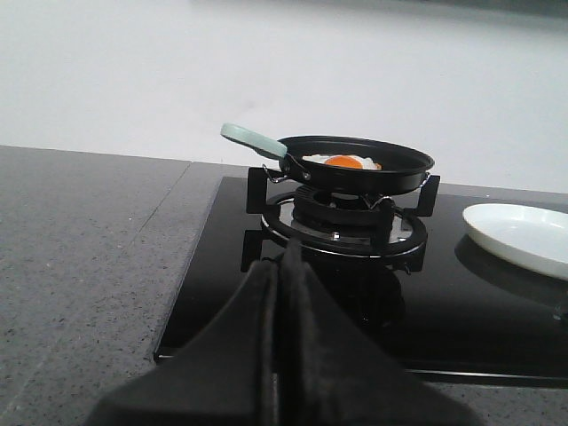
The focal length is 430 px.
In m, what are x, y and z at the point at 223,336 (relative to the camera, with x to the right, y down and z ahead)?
(-0.010, 0.024, 0.072)

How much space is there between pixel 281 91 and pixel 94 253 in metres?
0.422

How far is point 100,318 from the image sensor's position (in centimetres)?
28.4

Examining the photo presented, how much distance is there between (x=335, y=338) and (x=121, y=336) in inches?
9.15

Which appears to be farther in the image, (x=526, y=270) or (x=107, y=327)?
(x=526, y=270)

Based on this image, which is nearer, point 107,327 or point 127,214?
point 107,327

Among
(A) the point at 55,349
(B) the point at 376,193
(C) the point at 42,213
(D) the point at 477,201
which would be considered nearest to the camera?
(A) the point at 55,349

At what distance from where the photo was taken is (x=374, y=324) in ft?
0.985

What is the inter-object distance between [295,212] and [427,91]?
38.2cm

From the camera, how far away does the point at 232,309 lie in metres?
0.085

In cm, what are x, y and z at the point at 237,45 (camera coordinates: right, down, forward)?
(-7.3, -22.9, 67.7)

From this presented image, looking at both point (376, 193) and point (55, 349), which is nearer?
point (55, 349)

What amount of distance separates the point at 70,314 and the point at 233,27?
0.511 m

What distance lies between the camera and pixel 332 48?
0.684 metres

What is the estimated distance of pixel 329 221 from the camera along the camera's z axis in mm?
427

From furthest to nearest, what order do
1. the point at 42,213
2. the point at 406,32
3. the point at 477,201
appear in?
the point at 406,32 > the point at 477,201 > the point at 42,213

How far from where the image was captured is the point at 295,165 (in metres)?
0.401

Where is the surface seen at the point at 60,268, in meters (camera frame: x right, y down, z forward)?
(-0.175, 0.059, 0.342)

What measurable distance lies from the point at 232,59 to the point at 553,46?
1.675 ft

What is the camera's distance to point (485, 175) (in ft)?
2.476

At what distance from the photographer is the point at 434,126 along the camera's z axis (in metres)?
0.726

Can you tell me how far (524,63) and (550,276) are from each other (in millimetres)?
446

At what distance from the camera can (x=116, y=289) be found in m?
0.319
